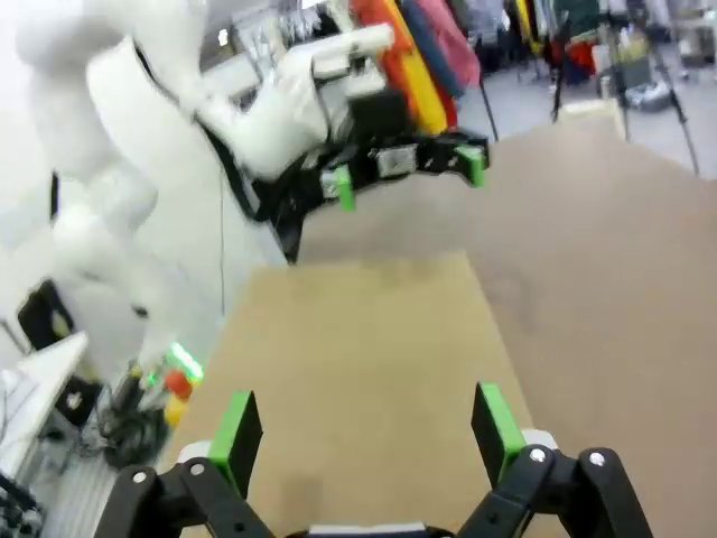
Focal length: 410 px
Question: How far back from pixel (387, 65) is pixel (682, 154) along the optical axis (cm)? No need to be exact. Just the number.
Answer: 36

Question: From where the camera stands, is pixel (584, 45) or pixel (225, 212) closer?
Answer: pixel (225, 212)

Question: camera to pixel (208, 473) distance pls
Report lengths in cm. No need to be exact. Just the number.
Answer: 9

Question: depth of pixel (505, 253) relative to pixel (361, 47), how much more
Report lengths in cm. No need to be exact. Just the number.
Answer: 11

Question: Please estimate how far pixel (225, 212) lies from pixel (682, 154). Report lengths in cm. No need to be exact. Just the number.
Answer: 268

